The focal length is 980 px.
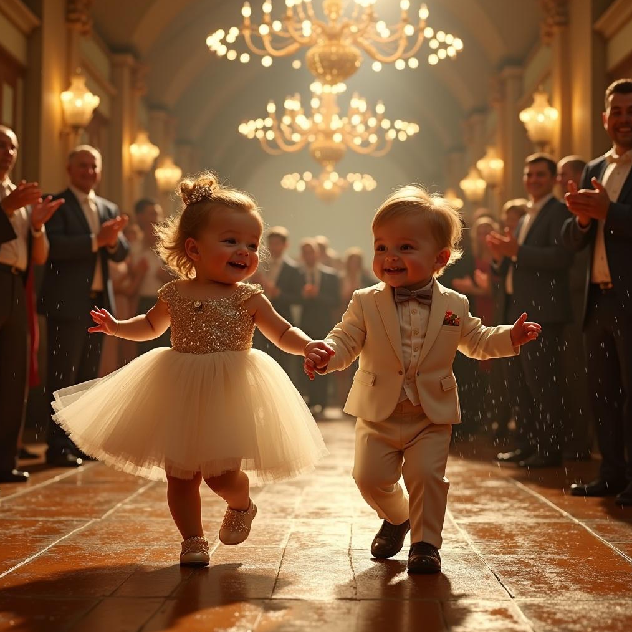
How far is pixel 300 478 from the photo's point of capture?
5266mm

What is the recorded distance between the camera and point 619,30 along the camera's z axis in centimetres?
851

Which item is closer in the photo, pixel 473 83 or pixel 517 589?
pixel 517 589

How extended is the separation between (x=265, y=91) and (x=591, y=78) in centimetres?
1285

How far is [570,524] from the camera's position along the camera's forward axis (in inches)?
150

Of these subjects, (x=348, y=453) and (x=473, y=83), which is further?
(x=473, y=83)

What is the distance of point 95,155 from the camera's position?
6.22 meters

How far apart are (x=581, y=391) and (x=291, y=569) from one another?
12.8 feet

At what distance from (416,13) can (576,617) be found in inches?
585

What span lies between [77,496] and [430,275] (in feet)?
7.31

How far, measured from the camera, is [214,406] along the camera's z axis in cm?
295

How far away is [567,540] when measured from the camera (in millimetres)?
3476

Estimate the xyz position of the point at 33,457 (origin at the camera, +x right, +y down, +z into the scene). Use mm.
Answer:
(-1800, 905, 6271)

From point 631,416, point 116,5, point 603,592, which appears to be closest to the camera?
point 603,592

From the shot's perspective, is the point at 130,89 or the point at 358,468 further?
the point at 130,89

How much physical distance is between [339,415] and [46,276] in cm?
500

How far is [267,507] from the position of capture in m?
4.28

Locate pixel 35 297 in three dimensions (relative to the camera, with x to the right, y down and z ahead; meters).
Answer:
(-2.20, -0.14, 7.69)

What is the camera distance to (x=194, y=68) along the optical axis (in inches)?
648

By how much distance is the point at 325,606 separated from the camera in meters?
2.52

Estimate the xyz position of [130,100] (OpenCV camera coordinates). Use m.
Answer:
(-2.51, -2.92, 13.29)

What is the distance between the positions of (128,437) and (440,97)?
17.7 meters

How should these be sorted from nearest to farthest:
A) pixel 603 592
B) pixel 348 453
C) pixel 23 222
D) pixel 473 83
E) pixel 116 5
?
pixel 603 592
pixel 23 222
pixel 348 453
pixel 116 5
pixel 473 83
